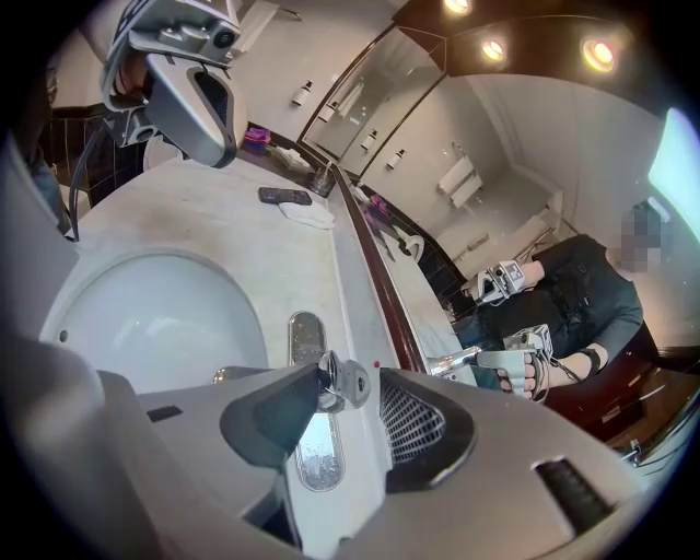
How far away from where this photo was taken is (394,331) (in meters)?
0.228

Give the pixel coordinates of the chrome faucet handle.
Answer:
(350, 386)

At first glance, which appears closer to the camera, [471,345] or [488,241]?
[471,345]

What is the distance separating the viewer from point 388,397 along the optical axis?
0.094 meters

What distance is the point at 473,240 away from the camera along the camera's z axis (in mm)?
1402

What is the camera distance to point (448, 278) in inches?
62.84

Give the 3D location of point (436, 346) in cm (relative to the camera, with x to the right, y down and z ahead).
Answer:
(30.0, 22.1, 52.1)

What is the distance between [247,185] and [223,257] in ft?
1.105

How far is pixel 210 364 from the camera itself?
0.514 feet

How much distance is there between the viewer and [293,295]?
30.2cm

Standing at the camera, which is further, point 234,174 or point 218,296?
point 234,174

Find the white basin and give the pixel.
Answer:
(154, 318)

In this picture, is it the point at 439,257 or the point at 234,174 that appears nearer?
the point at 234,174

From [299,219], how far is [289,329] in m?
0.347

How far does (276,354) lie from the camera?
21.8cm

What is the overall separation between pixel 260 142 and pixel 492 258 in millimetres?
2077

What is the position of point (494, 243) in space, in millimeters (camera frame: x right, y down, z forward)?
(1341, -374, 1233)

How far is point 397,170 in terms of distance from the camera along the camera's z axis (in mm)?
1158

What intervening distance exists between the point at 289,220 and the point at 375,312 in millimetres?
364
